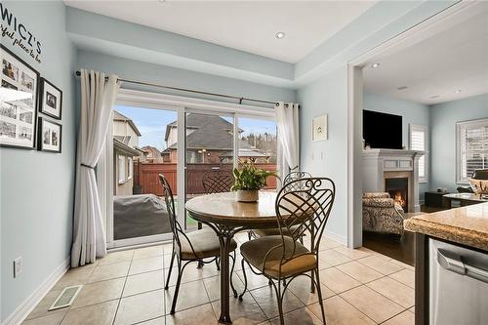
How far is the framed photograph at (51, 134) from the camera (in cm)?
189.7
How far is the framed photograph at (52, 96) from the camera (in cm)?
190.0
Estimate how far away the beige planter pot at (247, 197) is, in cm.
188.9
